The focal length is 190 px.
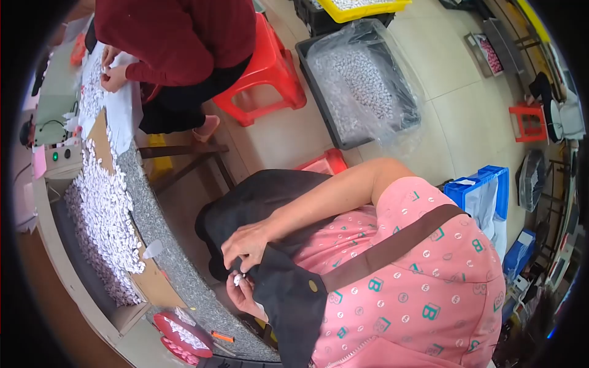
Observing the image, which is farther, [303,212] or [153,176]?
[153,176]

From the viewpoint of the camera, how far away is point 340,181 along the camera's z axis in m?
0.293

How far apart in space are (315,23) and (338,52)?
0.655 feet

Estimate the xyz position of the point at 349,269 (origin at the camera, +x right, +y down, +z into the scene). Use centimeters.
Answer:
(4.6, 8.7, 17.1)

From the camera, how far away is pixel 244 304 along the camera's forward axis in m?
0.317

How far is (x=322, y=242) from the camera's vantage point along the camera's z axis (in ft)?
0.954

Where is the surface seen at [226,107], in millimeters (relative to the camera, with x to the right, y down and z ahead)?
(-305, -298, 664)

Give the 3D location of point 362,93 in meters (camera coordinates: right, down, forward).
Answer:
(0.318, -0.480, 0.902)

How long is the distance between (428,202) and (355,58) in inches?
36.85

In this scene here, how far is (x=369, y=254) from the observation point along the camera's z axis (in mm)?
171

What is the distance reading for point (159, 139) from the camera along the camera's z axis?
972 millimetres

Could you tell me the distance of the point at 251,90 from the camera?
36.67 inches

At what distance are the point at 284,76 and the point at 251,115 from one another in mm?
305

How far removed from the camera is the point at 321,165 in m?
0.520

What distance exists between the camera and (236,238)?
0.309 m

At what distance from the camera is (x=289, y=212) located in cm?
30.5

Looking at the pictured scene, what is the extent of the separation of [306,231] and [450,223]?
223 mm

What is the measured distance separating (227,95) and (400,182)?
606 mm

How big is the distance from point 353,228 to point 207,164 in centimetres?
98.3
